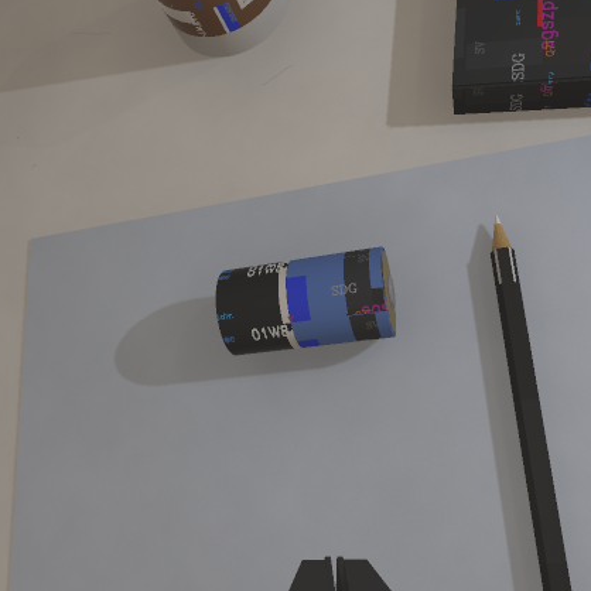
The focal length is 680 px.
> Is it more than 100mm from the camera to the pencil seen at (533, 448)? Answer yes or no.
yes
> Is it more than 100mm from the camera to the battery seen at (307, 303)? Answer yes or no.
yes
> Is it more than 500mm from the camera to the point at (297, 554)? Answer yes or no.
no
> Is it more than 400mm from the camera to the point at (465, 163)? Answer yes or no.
no
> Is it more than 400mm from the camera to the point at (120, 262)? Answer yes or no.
no
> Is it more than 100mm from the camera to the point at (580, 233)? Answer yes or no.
yes
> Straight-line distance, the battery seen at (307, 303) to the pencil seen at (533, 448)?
roughly 89mm
